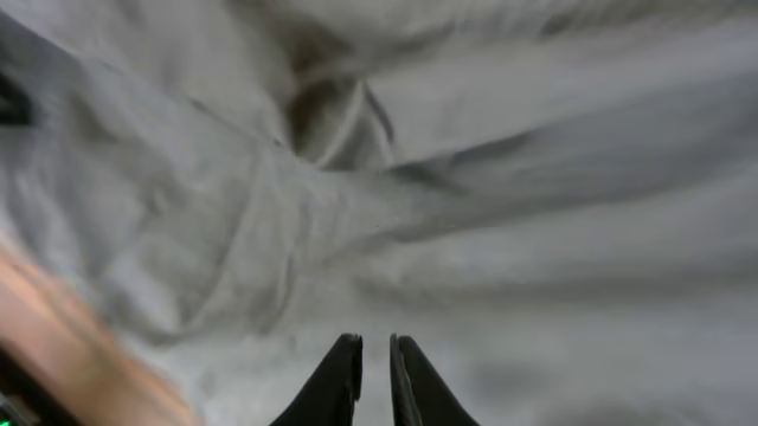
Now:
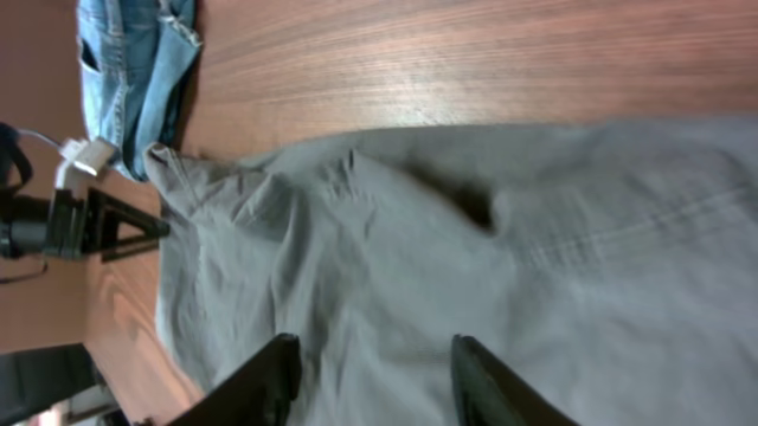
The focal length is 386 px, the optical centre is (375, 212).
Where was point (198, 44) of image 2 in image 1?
out of view
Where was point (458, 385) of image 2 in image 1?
on the gripper
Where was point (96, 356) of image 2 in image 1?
out of view
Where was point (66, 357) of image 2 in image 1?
out of view
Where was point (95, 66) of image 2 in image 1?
out of view
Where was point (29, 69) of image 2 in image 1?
out of view
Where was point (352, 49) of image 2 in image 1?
out of view
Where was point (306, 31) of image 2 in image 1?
out of view
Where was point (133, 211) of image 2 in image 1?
out of view
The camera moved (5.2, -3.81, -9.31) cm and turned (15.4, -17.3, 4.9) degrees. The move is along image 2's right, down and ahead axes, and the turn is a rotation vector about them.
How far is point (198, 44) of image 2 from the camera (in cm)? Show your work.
In image 1: out of view, so can't triangulate
Depth ≈ 40.9 cm
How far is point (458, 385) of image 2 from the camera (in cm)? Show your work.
In image 1: it moves with the camera, so can't triangulate
Depth ≈ 8.9 cm
